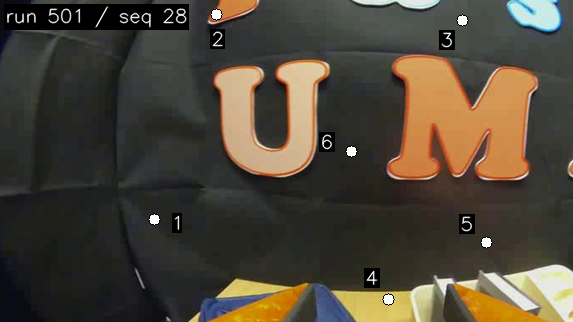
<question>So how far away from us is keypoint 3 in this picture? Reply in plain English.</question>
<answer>The camera sees keypoint 3 at a depth of 0.429 meters.</answer>
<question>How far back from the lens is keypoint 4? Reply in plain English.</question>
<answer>Keypoint 4 sits 0.613 meters from the camera.</answer>
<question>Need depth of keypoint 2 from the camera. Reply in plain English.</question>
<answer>From the look of it, keypoint 2 is 0.639 meters from the camera.</answer>
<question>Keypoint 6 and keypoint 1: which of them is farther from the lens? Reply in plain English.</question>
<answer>In terms of distance to the camera, between keypoint 6 and keypoint 1 the larger belongs to keypoint 1.</answer>
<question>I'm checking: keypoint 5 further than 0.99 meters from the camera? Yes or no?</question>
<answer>no</answer>
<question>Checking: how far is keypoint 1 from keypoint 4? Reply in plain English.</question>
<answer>Between keypoint 1 and keypoint 4, the distance is 0.709 meters.</answer>
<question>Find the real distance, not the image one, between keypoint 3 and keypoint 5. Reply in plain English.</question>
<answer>The distance of keypoint 3 from keypoint 5 is about 0.639 meters.</answer>
